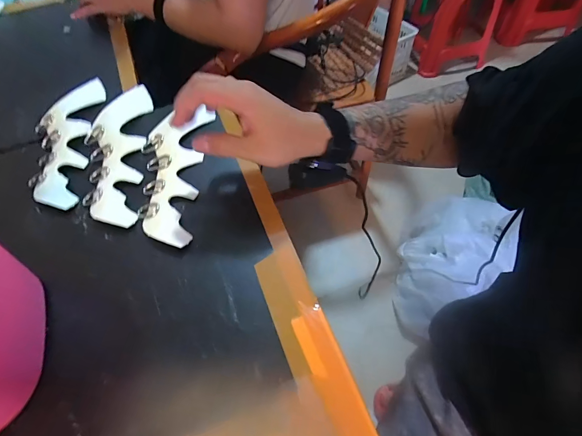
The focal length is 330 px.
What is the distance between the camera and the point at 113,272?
0.350 metres

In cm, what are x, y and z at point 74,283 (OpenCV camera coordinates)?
(-22.7, 6.9, 34.6)

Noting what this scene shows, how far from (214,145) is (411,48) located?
167.0 cm

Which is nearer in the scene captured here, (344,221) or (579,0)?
(344,221)

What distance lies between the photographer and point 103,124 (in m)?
0.468

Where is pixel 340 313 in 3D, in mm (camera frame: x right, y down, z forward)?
(157, 299, 1040)

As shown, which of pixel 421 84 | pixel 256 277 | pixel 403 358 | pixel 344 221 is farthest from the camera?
pixel 421 84

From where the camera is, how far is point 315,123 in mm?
350

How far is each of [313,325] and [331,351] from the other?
27 millimetres

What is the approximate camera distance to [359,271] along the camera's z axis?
109.6 centimetres

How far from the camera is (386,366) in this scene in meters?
0.978

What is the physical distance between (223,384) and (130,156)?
31.3 cm

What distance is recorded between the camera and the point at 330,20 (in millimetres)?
689

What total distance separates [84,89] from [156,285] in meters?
0.374

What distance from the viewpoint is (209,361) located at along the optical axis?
293 mm

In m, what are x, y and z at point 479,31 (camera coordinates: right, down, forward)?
(1.061, -1.051, 1.869)

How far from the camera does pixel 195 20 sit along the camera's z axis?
0.611 metres

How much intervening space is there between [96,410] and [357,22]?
1.109 m

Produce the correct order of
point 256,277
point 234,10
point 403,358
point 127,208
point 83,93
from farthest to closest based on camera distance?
point 403,358
point 234,10
point 83,93
point 127,208
point 256,277

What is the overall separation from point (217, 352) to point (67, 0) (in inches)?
35.55

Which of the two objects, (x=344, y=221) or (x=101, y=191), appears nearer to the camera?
(x=101, y=191)

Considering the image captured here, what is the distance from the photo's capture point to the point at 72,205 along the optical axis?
40.0 centimetres

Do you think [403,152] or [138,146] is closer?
[403,152]
